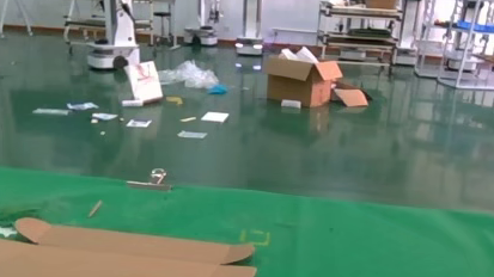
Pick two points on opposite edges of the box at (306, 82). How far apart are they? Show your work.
Actual span: about 55.2 cm
Edge pixels: (268, 79), (330, 85)
Apparent span = sqrt((330 - 268)^2 + (85 - 79)^2) = 62 px
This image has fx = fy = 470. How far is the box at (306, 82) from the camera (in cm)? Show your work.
Depth = focal length * actual span / apparent span = 470 * 55.2 / 62 = 418.5 cm
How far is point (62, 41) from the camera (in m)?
5.734
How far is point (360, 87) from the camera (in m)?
4.783
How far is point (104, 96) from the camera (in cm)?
394.5
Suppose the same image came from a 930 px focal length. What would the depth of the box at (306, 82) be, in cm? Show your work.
Depth = focal length * actual span / apparent span = 930 * 55.2 / 62 = 828.0 cm
